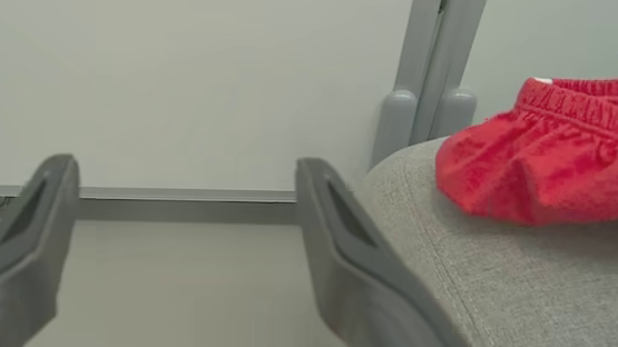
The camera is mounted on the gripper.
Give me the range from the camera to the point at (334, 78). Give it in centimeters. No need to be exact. 68 cm.
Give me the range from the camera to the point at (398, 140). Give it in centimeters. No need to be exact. 72 cm.
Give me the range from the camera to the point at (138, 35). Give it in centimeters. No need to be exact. 62 cm.
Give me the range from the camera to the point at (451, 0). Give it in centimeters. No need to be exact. 65 cm.
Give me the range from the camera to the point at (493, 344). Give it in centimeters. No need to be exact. 30 cm.
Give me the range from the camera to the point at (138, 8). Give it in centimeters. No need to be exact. 60 cm.
